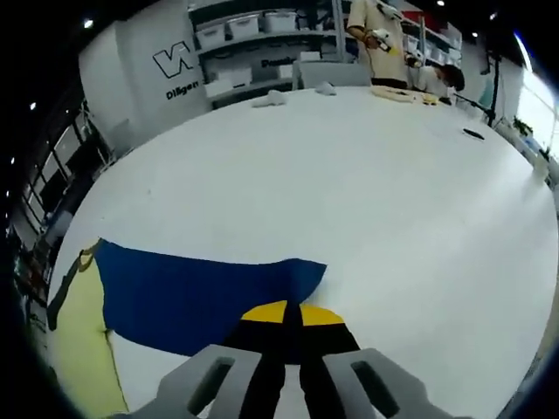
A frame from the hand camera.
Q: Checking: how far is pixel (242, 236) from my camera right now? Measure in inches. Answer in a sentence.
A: From the lens, pixel (242, 236) is about 8.2 inches away.
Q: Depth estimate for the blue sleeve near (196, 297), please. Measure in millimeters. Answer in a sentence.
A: Relative to the camera, the blue sleeve near (196, 297) sits at a depth of 161 millimeters.
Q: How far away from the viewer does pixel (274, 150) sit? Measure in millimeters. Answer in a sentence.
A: Seen from the camera, pixel (274, 150) lies at a depth of 334 millimeters.
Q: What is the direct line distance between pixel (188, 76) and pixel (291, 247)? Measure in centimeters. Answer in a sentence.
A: A straight line from pixel (188, 76) to pixel (291, 247) would be 256.0 centimeters long.
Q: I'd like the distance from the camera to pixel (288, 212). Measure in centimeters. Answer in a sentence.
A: Relative to the camera, pixel (288, 212) sits at a depth of 22.4 centimeters.
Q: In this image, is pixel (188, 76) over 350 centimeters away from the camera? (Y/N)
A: N
